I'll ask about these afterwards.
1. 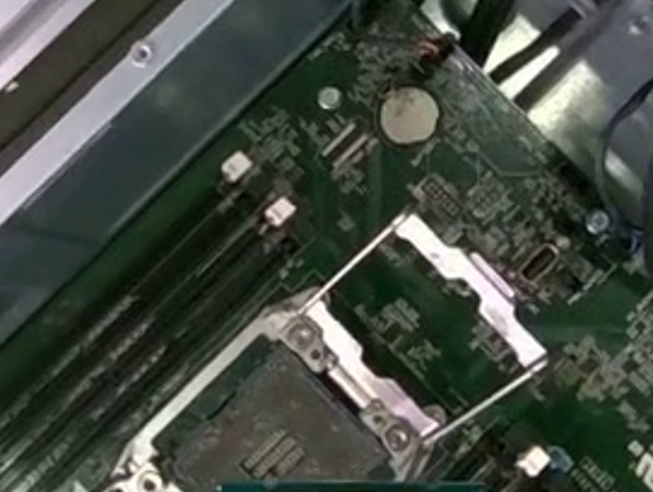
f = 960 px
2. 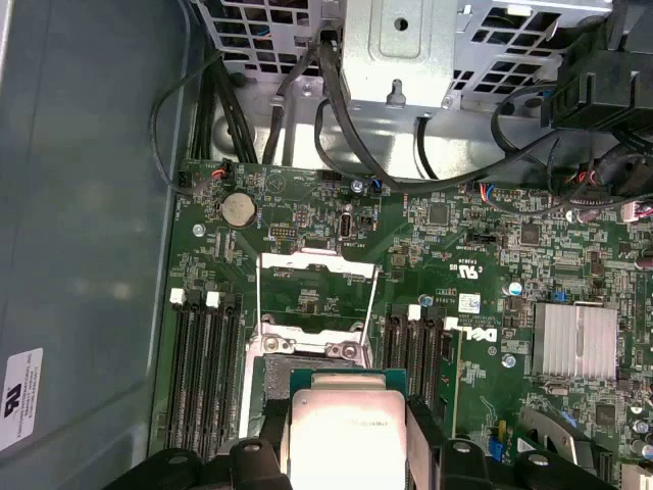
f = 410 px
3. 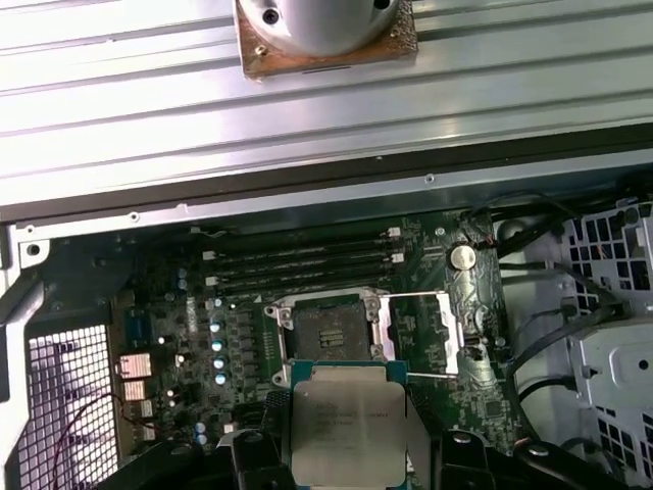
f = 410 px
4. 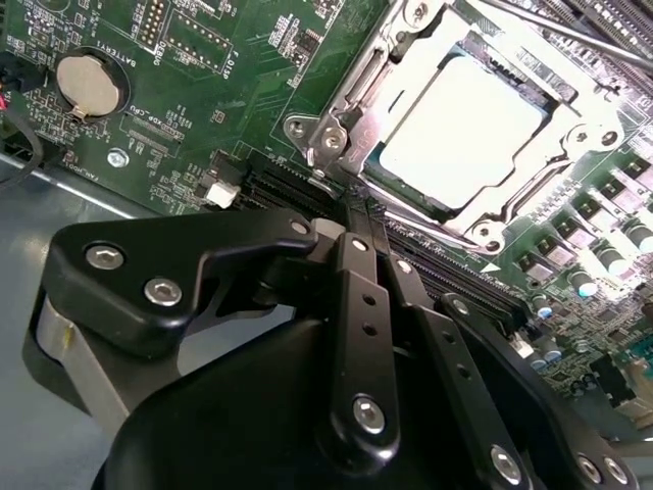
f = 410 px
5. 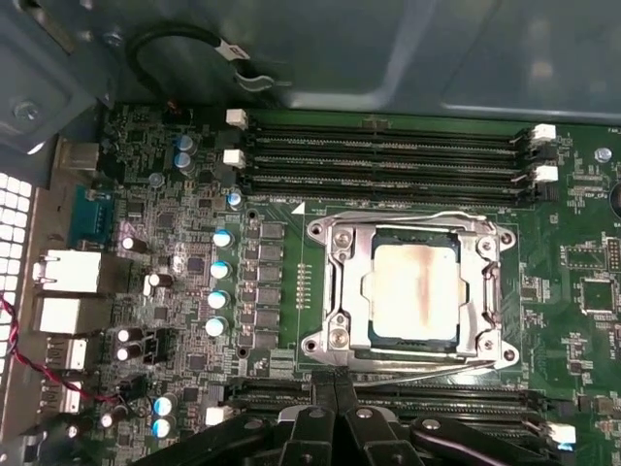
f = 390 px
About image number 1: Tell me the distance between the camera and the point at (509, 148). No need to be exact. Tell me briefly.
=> Roughly 33 cm.
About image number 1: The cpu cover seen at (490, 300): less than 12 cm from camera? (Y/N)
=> N.
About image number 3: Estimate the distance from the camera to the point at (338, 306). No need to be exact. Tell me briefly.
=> About 33 cm from the camera.
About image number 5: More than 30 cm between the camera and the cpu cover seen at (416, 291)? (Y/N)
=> N.
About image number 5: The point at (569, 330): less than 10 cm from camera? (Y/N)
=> N.
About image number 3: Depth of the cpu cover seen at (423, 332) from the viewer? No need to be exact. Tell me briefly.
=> Close to 33 cm.
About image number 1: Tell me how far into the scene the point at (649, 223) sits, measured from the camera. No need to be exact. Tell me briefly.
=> Somewhere near 29 cm.
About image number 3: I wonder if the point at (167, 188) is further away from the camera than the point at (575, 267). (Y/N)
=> N.
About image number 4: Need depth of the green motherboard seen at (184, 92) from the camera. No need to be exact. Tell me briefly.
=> 14 cm or so.
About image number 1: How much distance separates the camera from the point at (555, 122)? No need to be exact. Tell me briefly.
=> The point at (555, 122) sits about 35 cm away.
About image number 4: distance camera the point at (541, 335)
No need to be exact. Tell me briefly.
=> 17 cm, roughly.
